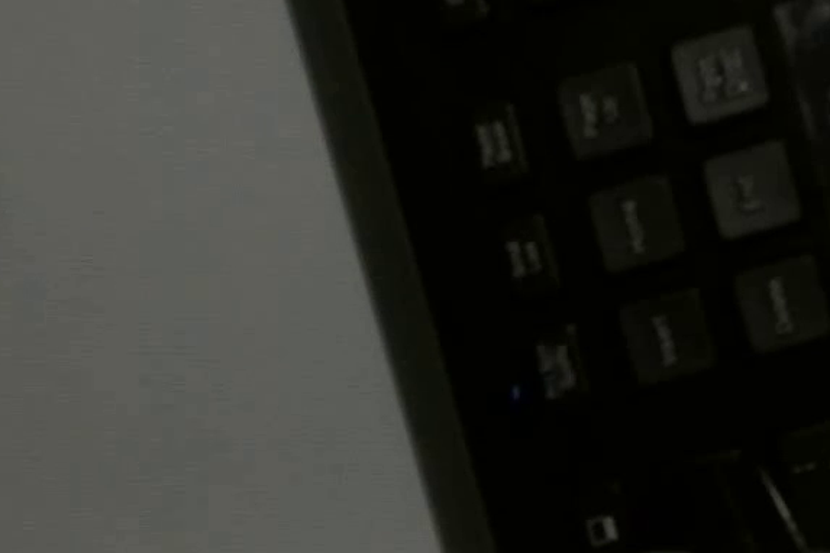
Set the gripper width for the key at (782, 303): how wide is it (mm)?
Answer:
14 millimetres
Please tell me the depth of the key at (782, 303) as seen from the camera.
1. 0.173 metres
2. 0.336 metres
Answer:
1. 0.173 metres
